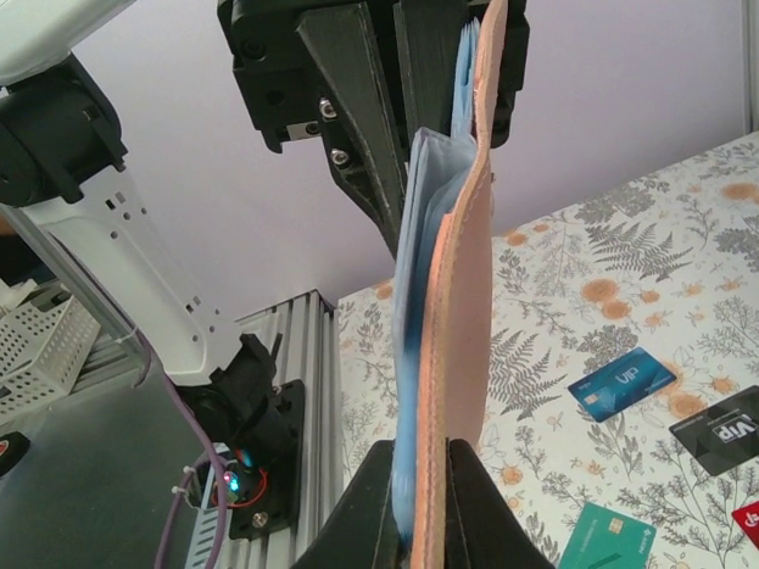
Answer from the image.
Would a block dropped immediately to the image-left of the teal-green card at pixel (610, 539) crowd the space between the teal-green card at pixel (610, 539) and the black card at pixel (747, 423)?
no
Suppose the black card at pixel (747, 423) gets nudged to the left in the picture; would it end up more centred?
yes
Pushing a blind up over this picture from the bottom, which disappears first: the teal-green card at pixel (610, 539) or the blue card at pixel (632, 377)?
the teal-green card
